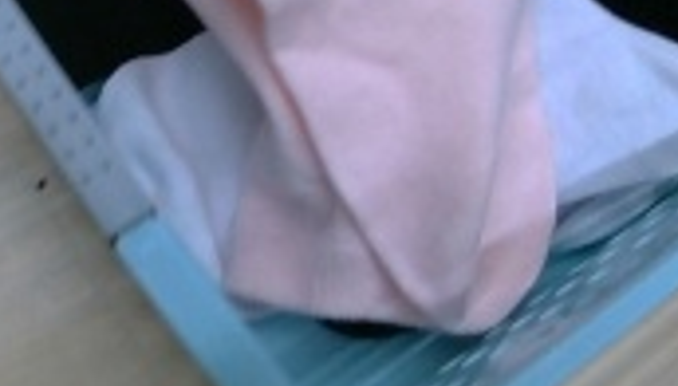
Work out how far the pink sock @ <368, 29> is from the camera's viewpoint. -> 0.216 m
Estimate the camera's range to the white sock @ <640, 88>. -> 0.240 m
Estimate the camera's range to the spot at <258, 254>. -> 0.222 m
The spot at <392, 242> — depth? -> 0.217 m
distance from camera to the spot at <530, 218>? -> 0.236 m
